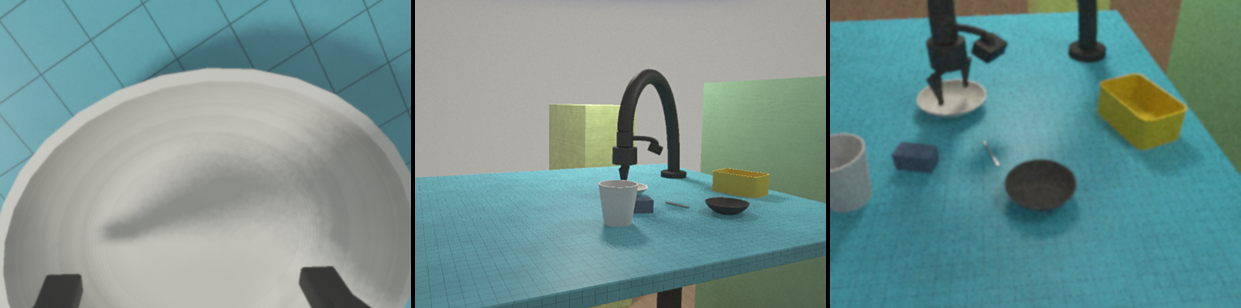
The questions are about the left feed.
<question>how far should the hand go to the side and up or down to be in front of the bowl
(in centimetres)</question>
<answer>0.8 cm to the right, 0.8 cm up</answer>
<question>how far forward along the tool axis is the bowl relative to the finger tips
a) 3.8 cm
b) 7.5 cm
c) 1.9 cm</question>
<answer>c</answer>
